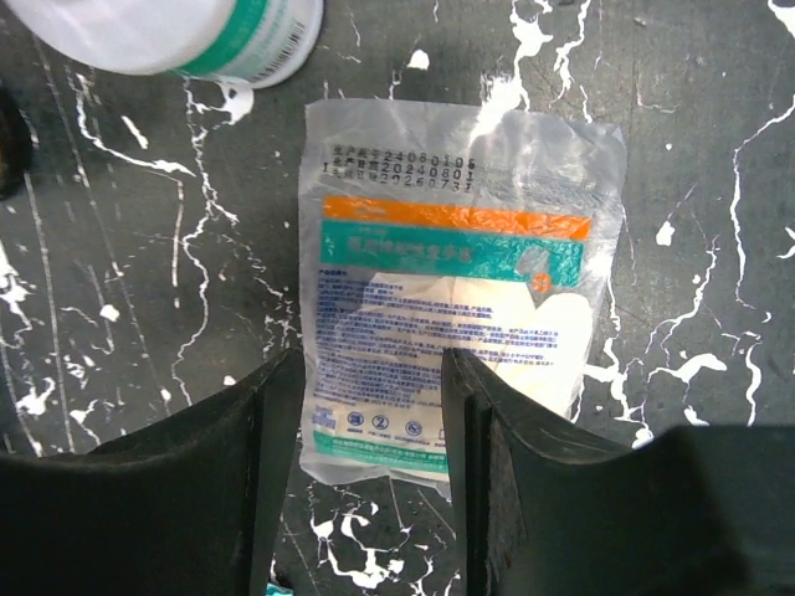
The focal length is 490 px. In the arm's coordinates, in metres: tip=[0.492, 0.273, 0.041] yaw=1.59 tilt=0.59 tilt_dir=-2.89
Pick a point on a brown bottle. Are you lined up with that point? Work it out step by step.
Brown bottle: pixel (15, 135)
Spot straight below the gripper: (377, 343)
Offset right in the picture: about -0.116 m
Offset up in the picture: about 0.063 m
Picture right, in the arm's axes = (cos(yaw), sin(yaw)) = (cos(1.59), sin(1.59)) = (-0.019, 1.000)
Picture up, in the arm's axes = (-sin(yaw), cos(yaw)) = (-1.000, -0.019)
Move = offset right * picture right + offset up * picture up = -0.116 * (-0.019, 1.000) + 0.063 * (-1.000, -0.019) = (-0.061, -0.117) m
Target = tip + move = (0.492, 0.273) + (-0.061, -0.117) = (0.431, 0.156) m
Distance to move = sqrt((-0.061)^2 + (-0.117)^2) = 0.132 m
Lined up (within 0.02 m)? 0.132 >= 0.02, so no
